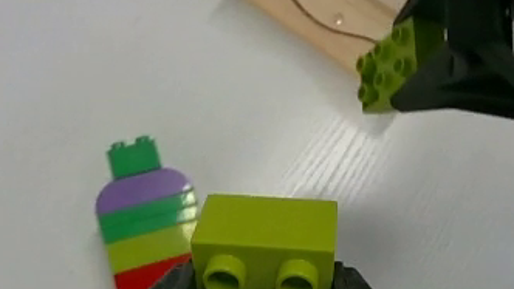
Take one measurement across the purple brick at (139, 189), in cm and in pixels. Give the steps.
Physical size ≈ 5.7 cm
Edge pixels: (96, 201), (184, 177)
Apparent size = √((184 − 96)² + (201 − 177)²) = 91 px
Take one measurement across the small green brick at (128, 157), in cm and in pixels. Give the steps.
Physical size ≈ 3.0 cm
Edge pixels: (110, 162), (157, 151)
Apparent size = √((157 − 110)² + (162 − 151)²) = 48 px
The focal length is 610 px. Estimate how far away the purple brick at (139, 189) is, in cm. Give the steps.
Depth = focal length × physical size ÷ apparent size = 610 × 5.7 ÷ 91 = 38.2 cm
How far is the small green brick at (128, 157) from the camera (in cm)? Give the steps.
Depth = focal length × physical size ÷ apparent size = 610 × 3.0 ÷ 48 = 38.1 cm
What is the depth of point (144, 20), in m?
0.47
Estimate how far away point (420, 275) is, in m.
0.44
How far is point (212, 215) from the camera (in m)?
0.14
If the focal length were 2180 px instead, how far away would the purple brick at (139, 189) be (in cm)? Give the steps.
Depth = focal length × physical size ÷ apparent size = 2180 × 5.7 ÷ 91 = 136.5 cm
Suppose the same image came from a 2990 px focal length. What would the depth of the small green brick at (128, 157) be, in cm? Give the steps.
Depth = focal length × physical size ÷ apparent size = 2990 × 3.0 ÷ 48 = 186.9 cm
